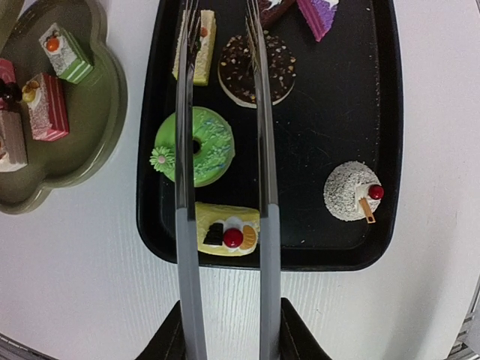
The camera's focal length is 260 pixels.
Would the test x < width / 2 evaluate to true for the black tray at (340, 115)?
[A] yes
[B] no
[B] no
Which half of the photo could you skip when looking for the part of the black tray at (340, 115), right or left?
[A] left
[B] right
[A] left
